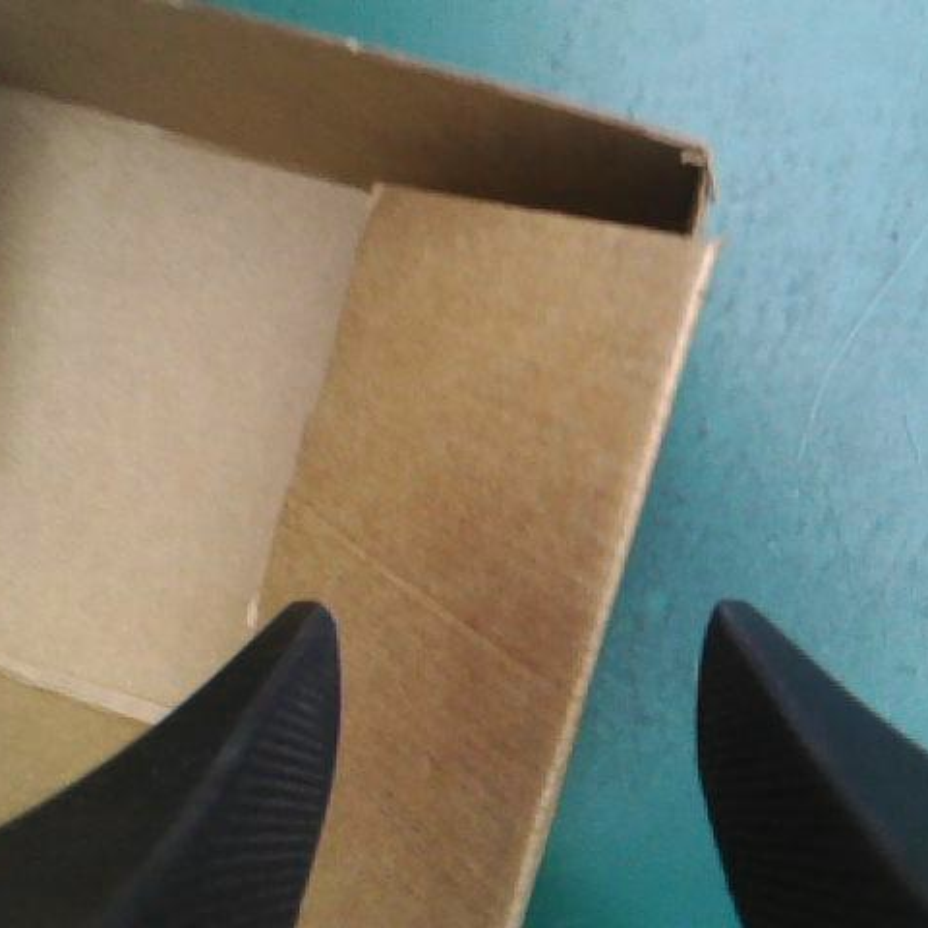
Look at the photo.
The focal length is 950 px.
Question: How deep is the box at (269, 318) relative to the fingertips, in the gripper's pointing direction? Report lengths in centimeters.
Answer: About 17.8 cm, forward only.

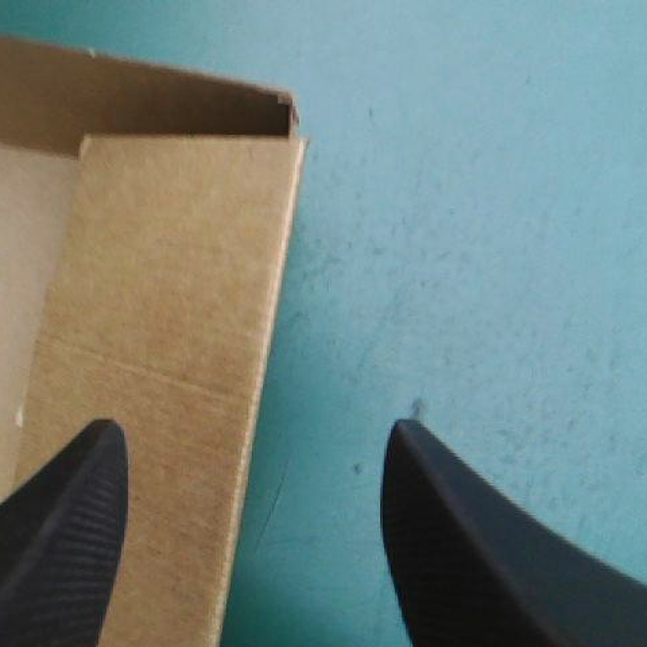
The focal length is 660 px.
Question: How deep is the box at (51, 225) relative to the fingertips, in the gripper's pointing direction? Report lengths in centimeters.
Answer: About 20.7 cm, forward only.

